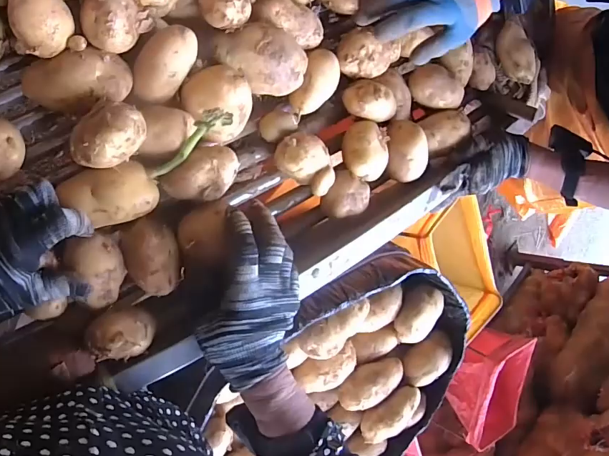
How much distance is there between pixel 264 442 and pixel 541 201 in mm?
703

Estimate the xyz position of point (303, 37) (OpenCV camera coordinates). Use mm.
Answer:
(8, -193, 423)

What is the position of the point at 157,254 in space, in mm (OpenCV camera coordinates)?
(-123, 23, 355)

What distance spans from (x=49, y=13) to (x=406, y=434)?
76.9 cm

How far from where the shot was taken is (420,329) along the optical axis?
63.9 cm

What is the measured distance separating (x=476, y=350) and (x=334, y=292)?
0.723m

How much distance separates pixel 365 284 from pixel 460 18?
0.342 metres

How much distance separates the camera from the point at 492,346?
3.528ft

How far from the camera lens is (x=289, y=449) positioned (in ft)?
1.188

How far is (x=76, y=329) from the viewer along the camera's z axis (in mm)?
347

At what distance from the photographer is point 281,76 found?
1.297 feet

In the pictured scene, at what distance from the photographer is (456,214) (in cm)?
95.4

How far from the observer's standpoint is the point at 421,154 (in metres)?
0.498

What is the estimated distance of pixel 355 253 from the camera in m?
0.464

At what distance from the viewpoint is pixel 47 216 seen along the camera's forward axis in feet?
0.916

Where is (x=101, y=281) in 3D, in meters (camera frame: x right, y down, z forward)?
(-0.165, 0.046, 0.332)
